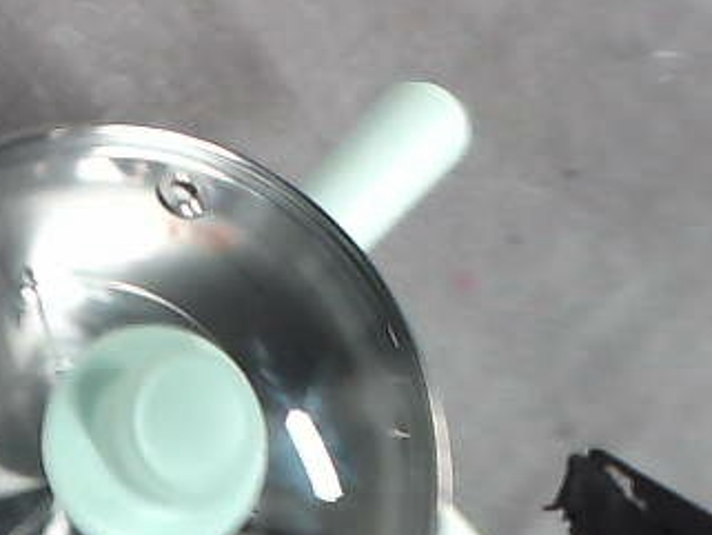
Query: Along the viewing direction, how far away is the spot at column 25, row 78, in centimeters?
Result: It's about 38.9 centimeters away.
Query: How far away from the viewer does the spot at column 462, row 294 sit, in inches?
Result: Looks like 18.1 inches.
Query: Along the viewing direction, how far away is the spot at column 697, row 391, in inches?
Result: Around 19.8 inches.
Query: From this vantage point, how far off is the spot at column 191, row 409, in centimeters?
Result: 19.2 centimeters, roughly.
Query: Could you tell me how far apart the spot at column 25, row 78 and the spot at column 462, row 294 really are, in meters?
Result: Just about 0.210 meters.
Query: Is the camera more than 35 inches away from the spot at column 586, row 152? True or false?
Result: False.
